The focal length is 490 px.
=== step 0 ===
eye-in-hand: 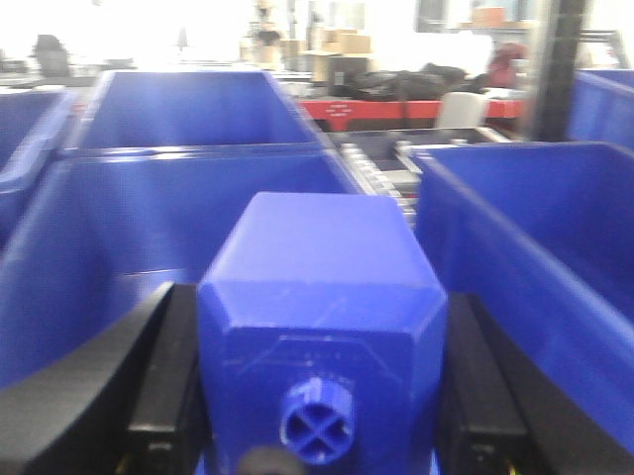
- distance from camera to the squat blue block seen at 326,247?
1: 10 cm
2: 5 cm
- 1
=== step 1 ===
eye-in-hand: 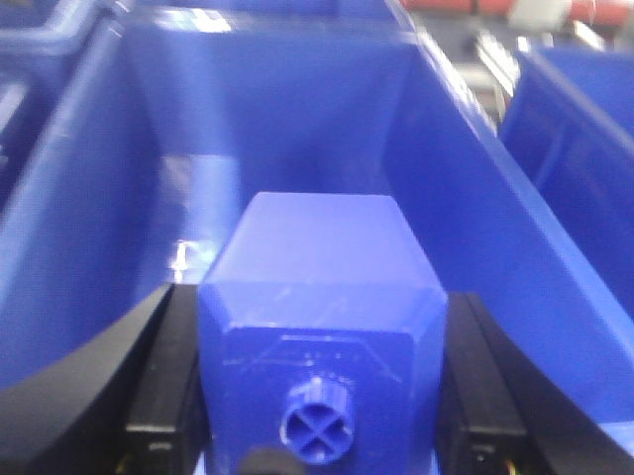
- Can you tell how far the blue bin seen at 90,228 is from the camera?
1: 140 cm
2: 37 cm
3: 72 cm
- 2
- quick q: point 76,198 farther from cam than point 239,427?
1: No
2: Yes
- 2
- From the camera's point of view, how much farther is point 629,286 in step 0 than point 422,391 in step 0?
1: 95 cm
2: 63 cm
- 2
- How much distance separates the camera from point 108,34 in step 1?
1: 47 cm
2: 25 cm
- 1
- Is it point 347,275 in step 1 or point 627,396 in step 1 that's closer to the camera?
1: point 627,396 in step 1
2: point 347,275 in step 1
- 2
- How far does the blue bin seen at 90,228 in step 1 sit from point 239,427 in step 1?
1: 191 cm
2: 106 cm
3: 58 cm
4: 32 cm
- 4
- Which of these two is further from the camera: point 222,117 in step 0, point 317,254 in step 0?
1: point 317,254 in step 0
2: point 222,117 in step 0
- 2
